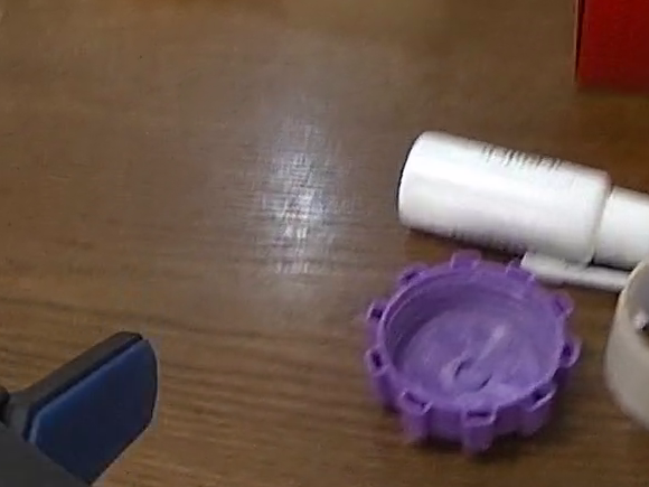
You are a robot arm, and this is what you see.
From which side should air be blown at the white bottle near 475,192 to move it away from the photo's middle, right or left?
left

If you ran np.flipud on the photo, which side would the purple cap near 475,354 appear on, right or left?
right

Sorting by position in the frame with the highest in the image listed first, which of the white bottle near 475,192 or the purple cap near 475,354 comes first?
the white bottle

